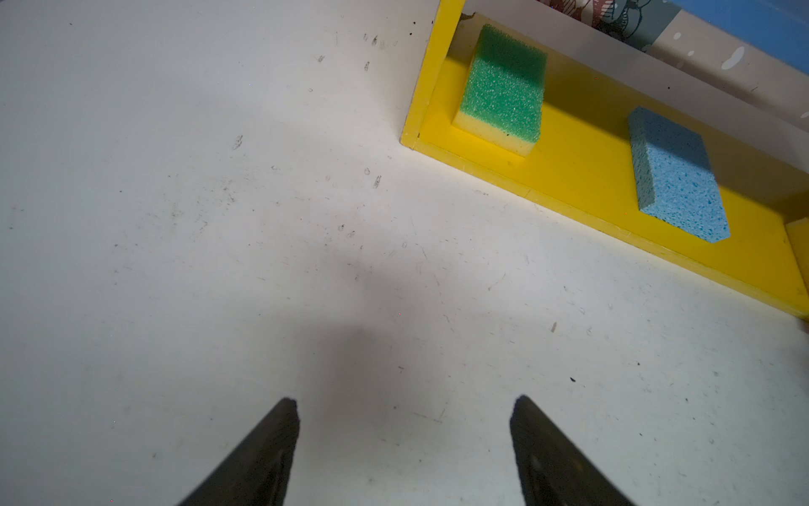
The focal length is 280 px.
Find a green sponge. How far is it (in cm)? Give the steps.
Pixel: (504, 87)
Endpoints: (467, 78), (543, 101)
Apparent size = √((543 − 467)² + (101 − 78)²) = 79 px
True size ≈ 6.7 cm
Depth = focal length × true size / apparent size = 280 × 6.7 / 79 = 23.7 cm
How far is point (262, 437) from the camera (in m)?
0.075
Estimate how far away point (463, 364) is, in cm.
17.4
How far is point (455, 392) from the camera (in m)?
0.167
